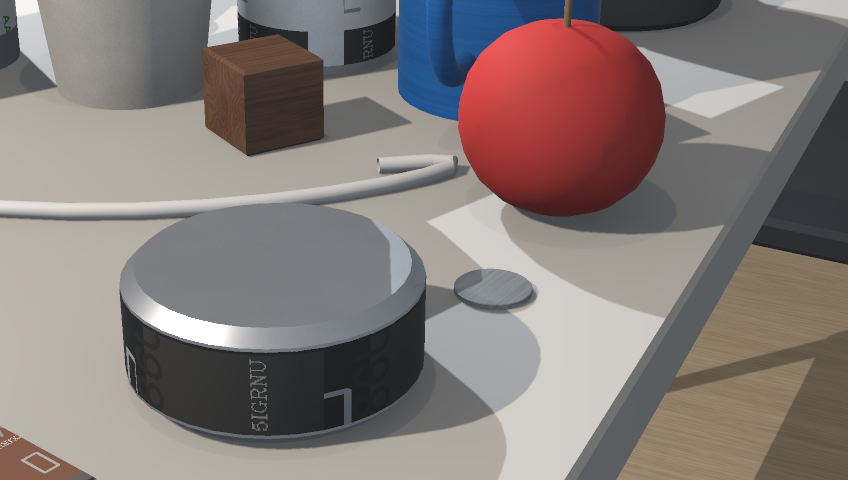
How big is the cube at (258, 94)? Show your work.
Actual size ≈ 4.8 cm
Edges: (204, 97), (323, 92)
Size in the image = √((323 - 204)² + (97 - 92)²) = 119 px
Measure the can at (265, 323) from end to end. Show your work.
Actual size ≈ 8.2 cm
Edges: (122, 323), (424, 323)
Size in the image = 424 - 122 = 302 px
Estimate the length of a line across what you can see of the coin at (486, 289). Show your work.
Actual size ≈ 2.5 cm
Edges: (454, 289), (532, 289)
Size in the image = 532 - 454 = 78 px
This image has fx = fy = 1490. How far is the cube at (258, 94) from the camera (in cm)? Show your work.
Distance from the camera = focal length × actual size / size in the image = 1490 × 4.8 / 119 = 60.1 cm
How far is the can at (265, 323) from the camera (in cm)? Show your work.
Distance from the camera = focal length × actual size / size in the image = 1490 × 8.2 / 302 = 40.5 cm
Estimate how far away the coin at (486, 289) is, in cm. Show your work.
Distance from the camera = focal length × actual size / size in the image = 1490 × 2.5 / 78 = 47.8 cm
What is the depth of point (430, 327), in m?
0.453
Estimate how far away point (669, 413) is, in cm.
189.9
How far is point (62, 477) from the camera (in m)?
0.348
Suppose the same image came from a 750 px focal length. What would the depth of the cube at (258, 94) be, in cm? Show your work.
Distance from the camera = focal length × actual size / size in the image = 750 × 4.8 / 119 = 30.3 cm
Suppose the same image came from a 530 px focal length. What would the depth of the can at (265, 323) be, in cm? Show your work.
Distance from the camera = focal length × actual size / size in the image = 530 × 8.2 / 302 = 14.4 cm
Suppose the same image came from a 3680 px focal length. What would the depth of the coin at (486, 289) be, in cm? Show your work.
Distance from the camera = focal length × actual size / size in the image = 3680 × 2.5 / 78 = 117.9 cm
